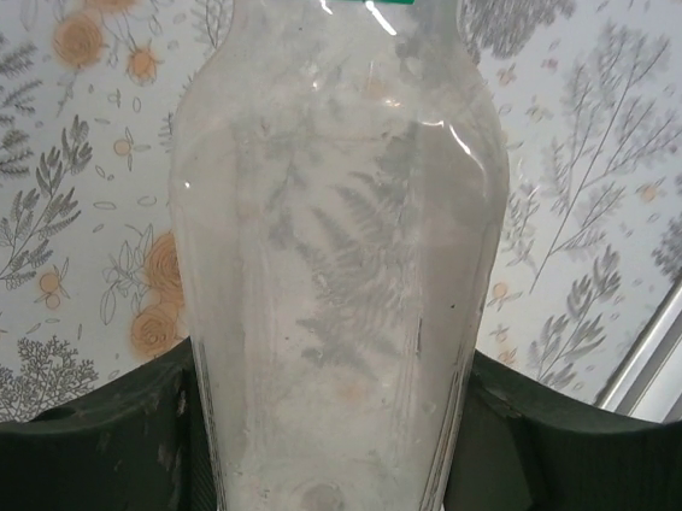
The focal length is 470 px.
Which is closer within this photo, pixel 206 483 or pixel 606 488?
pixel 606 488

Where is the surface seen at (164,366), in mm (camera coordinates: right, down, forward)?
(-36, 23, 95)

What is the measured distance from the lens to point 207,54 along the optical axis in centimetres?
27.1

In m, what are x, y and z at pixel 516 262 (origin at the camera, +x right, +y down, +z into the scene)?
(0.105, 0.004, 0.286)

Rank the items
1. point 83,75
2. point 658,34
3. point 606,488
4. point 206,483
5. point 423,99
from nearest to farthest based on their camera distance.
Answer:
point 606,488 < point 423,99 < point 206,483 < point 83,75 < point 658,34

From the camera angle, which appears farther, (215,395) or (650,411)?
(650,411)

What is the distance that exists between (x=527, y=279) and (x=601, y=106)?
0.366 ft

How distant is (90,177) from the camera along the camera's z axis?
0.267 m

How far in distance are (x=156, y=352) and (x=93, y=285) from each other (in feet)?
0.176

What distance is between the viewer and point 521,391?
0.089m

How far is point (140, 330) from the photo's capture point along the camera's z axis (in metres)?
0.272

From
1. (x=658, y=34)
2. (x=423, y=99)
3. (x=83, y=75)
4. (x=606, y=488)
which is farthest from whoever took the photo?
(x=658, y=34)

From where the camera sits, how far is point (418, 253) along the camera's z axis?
0.083 meters

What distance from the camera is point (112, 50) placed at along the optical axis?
0.873 feet

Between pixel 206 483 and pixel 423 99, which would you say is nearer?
pixel 423 99

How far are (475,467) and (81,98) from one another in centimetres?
28.1

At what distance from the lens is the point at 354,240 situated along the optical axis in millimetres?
79

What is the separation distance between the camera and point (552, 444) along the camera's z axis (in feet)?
0.201

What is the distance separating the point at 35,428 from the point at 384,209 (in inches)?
2.35

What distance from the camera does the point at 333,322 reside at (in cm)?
8.4

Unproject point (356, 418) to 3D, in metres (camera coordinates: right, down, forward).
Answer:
(0.003, 0.032, 0.092)

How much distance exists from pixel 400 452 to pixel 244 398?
0.111 ft

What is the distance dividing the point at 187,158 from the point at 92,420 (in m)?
0.043
